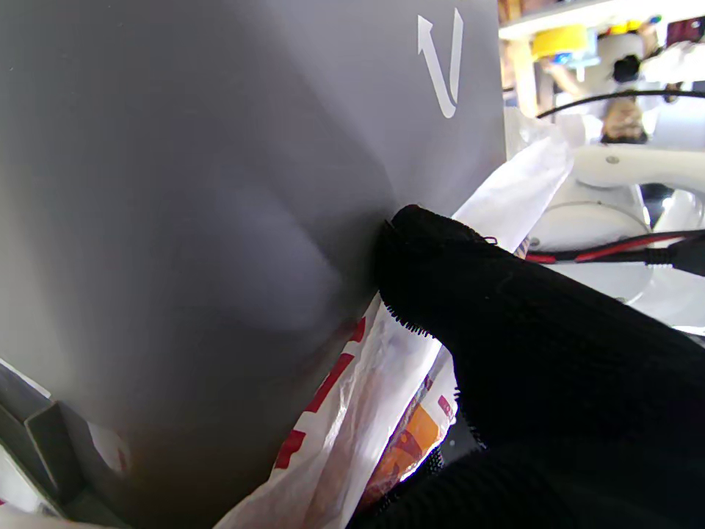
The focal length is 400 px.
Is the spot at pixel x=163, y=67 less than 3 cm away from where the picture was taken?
nope
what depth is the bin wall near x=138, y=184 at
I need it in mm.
It's about 63 mm away.
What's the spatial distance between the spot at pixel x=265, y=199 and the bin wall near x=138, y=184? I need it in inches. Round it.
Around 1 in.
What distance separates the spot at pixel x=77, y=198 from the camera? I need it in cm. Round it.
6 cm.
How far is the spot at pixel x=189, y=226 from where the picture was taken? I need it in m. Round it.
About 0.07 m from the camera.
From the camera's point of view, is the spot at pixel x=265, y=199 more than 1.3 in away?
yep
